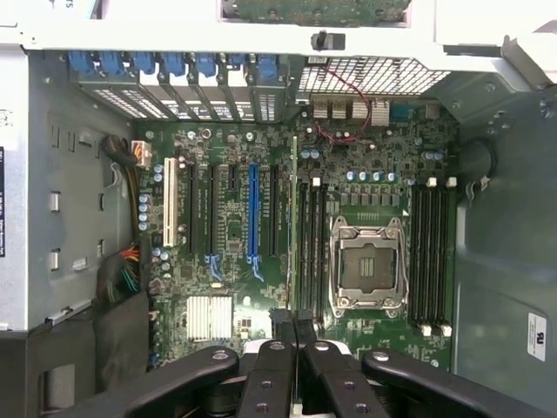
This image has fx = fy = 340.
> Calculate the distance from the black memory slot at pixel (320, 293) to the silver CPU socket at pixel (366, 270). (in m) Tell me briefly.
Straight line: 0.052 m.
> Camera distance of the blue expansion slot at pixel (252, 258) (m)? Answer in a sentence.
The camera is 0.337 m from the blue expansion slot at pixel (252, 258).
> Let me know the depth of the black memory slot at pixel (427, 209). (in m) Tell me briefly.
Roughly 0.347 m from the viewpoint.
